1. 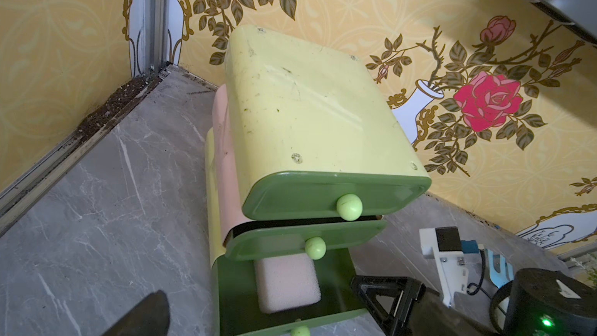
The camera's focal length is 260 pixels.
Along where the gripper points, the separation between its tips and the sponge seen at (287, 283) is 15 centimetres.
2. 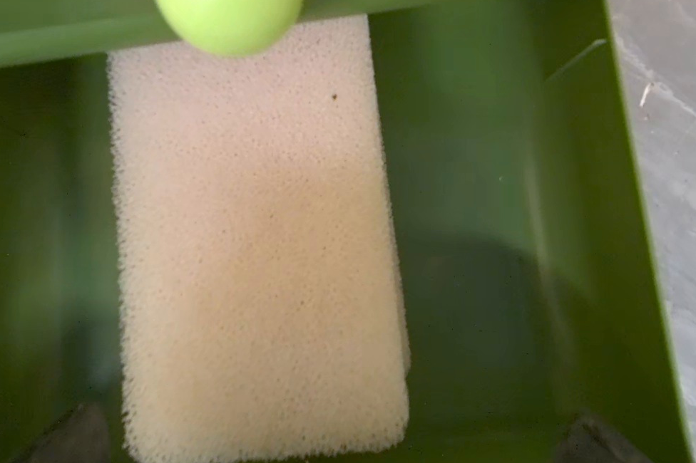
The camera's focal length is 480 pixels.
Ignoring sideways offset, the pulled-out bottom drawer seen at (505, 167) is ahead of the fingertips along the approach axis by 10 centimetres.
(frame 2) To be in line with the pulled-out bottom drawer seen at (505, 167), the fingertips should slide 7 centimetres to the right.
